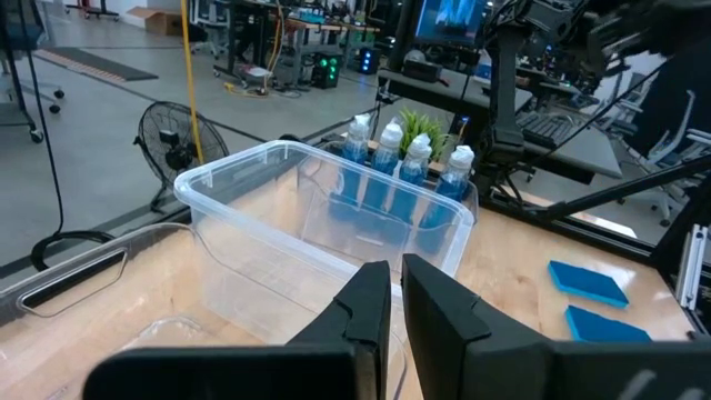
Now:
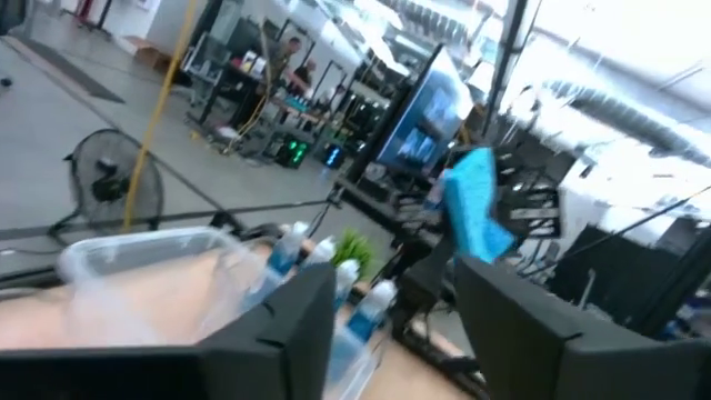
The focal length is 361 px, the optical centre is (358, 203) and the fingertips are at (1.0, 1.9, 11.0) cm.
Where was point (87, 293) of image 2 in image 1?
[203, 209]
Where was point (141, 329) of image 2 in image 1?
[258, 226]
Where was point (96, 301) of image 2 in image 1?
[214, 214]
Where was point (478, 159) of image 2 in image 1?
out of view
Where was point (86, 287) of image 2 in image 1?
[200, 204]
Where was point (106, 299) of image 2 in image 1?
[220, 210]
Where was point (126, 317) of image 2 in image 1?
[242, 220]
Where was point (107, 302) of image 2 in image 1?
[222, 213]
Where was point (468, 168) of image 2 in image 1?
out of view
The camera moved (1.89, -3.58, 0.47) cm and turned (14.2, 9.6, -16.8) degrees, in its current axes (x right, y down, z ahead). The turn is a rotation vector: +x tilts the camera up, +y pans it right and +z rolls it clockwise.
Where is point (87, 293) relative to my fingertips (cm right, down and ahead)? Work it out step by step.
Match in image 1: (203, 209)
Lens distortion: small
With the camera's turn undone = (203, 209) rotated by (-14.2, -9.6, 16.8) degrees = (113, 244)
Parallax in y = 244 - 293 = -49 px
Pixels from centre = 244 - 203 = 41 px
Depth = (focal length · move down - pixels from centre · move ahead) / parallax = (361 · (-3.58) - 41 · 0.47) / (-49) = (-1292.38 - 19.27) / (-49) = -1311.65 / (-49) = 26.8 cm
Right of the camera ≈ -20.5 cm
Down from the camera ≈ 6.8 cm
From the fingertips = (right, down, depth) - fingertips = (-20.5, 6.8, 26.8) - (1.0, 1.9, 11.0) = (-21.5, 4.9, 15.8) cm
Would closing now pinch that exact spot? no
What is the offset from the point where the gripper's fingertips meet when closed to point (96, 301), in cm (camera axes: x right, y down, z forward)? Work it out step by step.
Match in image 1: (214, 214)
Lens distortion: small
With the camera's turn undone = (214, 214) rotated by (-14.2, -9.6, 16.8) degrees = (123, 252)
Parallax in y = 252 - 301 = -49 px
Pixels from centre = 252 - 203 = 49 px
Depth = (focal length · move down - pixels from centre · move ahead) / parallax = (361 · (-3.58) - 49 · 0.47) / (-49) = (-1292.38 - 23.03) / (-49) = -1315.41 / (-49) = 26.8 cm
Right of the camera ≈ -19.8 cm
Down from the camera ≈ 7.3 cm
From the fingertips = (right, down, depth) - fingertips = (-19.8, 7.3, 26.8) - (1.0, 1.9, 11.0) = (-20.8, 5.4, 15.8) cm
Would closing now pinch that exact spot? no
